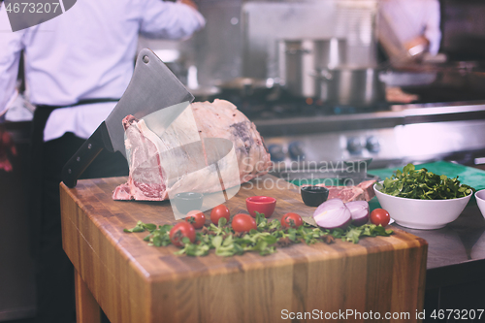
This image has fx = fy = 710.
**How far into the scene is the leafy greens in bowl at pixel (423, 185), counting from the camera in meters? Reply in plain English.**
From the viewpoint of this photo, the leafy greens in bowl at pixel (423, 185) is 1.45 m away.

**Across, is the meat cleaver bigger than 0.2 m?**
no

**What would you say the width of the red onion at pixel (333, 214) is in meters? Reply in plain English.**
The width across the red onion at pixel (333, 214) works out to 0.07 m.

